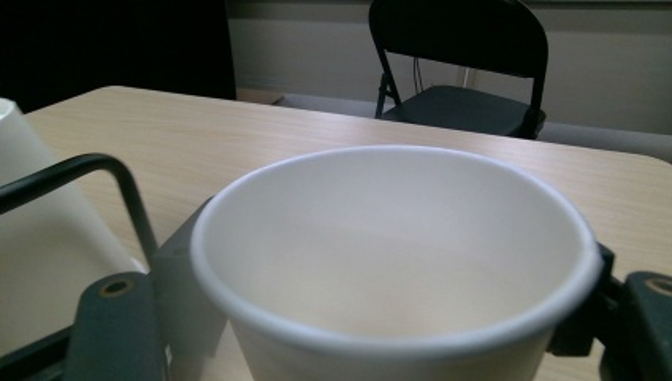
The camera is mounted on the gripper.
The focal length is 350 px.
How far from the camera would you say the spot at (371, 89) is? About 151.5 centimetres.
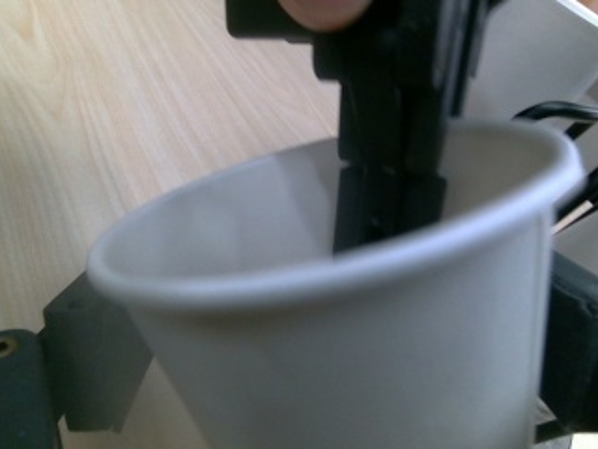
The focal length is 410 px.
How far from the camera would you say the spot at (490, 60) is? About 18.0 centimetres.
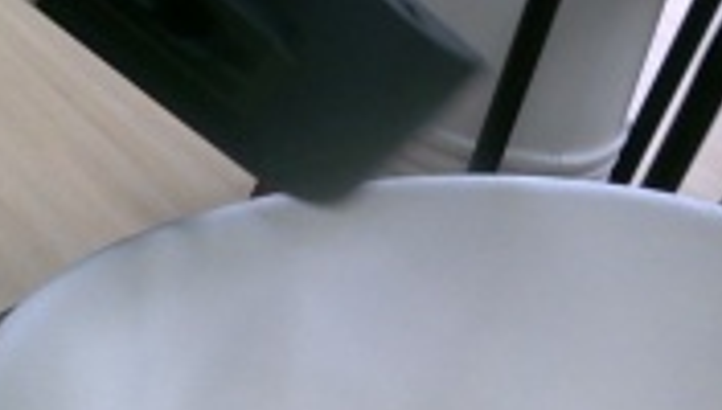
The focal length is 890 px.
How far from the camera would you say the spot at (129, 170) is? About 28.2 centimetres.
